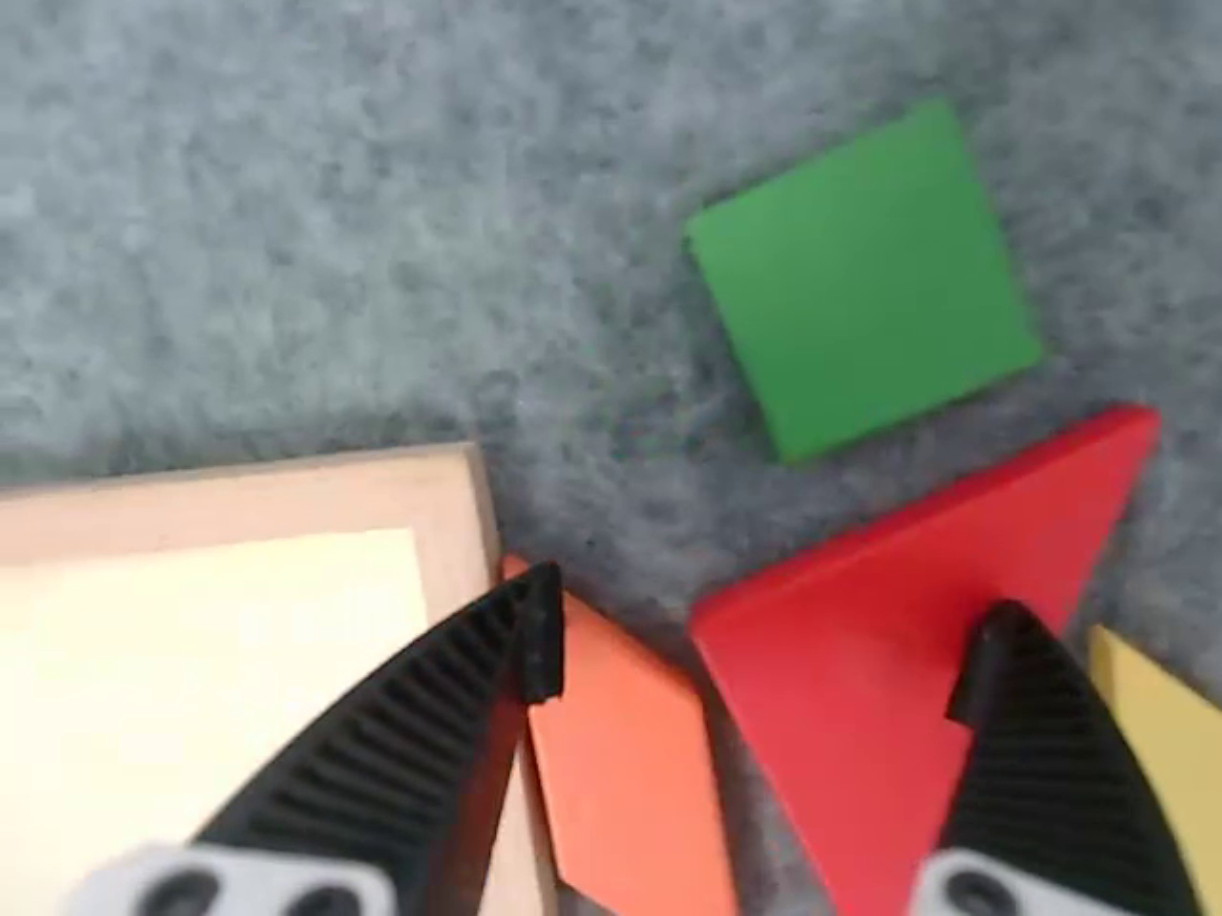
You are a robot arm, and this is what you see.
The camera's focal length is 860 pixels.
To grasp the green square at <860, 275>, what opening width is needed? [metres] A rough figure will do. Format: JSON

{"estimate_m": 0.03}

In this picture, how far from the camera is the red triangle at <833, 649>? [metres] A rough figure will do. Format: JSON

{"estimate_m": 0.12}

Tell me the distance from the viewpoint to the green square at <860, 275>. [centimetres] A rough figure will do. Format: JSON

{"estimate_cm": 11}

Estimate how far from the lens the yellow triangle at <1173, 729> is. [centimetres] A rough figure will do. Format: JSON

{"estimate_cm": 12}

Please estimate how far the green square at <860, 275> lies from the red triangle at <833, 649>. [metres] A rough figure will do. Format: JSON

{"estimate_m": 0.05}

